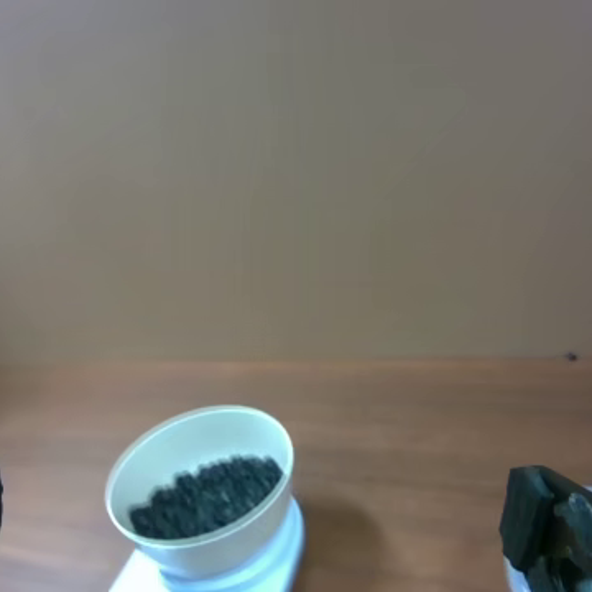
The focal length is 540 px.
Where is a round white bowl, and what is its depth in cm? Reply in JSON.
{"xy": [209, 434], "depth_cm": 54.5}
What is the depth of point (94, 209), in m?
0.791
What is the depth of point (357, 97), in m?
0.599
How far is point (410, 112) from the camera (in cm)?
58.7
